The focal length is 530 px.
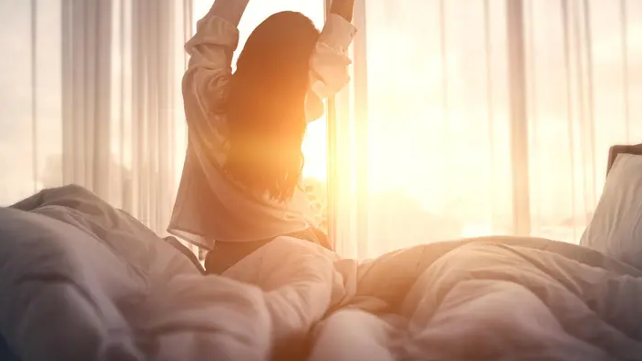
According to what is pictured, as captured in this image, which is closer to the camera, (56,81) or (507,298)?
(507,298)

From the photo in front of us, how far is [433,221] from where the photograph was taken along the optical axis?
268 centimetres

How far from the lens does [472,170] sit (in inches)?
107

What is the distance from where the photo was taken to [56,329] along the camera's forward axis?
42 centimetres

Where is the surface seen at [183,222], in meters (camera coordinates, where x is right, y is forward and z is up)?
(-0.35, 1.36, -0.11)

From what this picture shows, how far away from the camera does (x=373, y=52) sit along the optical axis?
2.74m

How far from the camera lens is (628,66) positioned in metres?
2.71

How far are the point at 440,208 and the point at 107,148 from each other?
1.74 meters

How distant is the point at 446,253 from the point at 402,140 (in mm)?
1923

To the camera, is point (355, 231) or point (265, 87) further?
point (355, 231)

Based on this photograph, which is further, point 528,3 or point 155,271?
point 528,3

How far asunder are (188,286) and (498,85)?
2.53m

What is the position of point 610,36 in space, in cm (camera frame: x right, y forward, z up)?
(151, 273, 75)

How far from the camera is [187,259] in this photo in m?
0.79

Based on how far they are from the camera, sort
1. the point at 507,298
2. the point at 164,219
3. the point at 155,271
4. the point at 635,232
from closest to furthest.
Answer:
1. the point at 507,298
2. the point at 155,271
3. the point at 635,232
4. the point at 164,219

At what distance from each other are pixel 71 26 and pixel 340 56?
2023 millimetres

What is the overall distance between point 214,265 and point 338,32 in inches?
26.0

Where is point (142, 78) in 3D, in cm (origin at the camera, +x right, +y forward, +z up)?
(-93, 273, 53)

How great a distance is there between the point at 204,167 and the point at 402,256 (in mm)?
620

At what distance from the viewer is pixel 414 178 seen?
2694 mm

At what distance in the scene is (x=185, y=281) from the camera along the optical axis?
55 centimetres

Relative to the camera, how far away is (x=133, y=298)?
1.82 ft

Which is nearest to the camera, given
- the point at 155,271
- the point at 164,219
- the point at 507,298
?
the point at 507,298
